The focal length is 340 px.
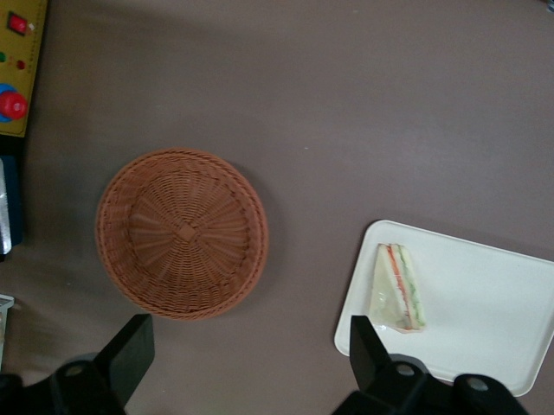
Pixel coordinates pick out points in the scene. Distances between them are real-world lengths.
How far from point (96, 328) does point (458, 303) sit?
2.250 feet

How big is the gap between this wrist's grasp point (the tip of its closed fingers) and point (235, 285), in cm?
43.2

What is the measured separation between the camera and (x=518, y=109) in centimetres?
55.5

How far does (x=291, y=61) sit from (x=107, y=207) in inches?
15.57

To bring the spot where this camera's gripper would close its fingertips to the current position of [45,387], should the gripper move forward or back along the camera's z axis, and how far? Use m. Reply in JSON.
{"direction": "back", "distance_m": 0.061}

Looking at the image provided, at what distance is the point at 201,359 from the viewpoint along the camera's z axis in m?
0.65

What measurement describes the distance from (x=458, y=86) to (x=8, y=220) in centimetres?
75.5

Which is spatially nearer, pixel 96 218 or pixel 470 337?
pixel 96 218

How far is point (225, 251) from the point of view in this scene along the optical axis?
59.8 cm

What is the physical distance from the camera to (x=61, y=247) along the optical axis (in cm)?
62.9

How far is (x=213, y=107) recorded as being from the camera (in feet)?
1.90

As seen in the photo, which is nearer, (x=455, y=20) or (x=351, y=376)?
(x=455, y=20)

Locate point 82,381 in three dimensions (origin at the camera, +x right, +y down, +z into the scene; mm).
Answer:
(-59, 51, 100)

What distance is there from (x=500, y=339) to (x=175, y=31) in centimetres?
79.5

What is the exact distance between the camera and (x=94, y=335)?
0.65 m

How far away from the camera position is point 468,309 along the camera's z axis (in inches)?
23.91

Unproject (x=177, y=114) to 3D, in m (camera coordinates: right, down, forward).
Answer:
(-0.178, -0.170, 0.583)

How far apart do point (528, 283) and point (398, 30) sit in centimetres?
49.5

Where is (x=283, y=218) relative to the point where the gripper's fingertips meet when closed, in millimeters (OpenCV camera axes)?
(20, -41, 437)

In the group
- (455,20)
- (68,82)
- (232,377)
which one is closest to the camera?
(455,20)

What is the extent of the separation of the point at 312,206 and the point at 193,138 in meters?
0.24

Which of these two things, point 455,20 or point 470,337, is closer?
point 455,20

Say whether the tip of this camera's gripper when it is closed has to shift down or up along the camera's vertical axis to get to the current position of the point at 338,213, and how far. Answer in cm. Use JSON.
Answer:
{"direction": "up", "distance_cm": 4.9}

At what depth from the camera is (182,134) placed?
58.7 centimetres

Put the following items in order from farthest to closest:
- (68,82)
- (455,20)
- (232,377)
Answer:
(232,377) → (68,82) → (455,20)

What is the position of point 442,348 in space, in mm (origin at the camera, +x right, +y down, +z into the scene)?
(304, 255, 620)

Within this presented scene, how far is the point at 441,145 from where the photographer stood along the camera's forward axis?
22.39 inches
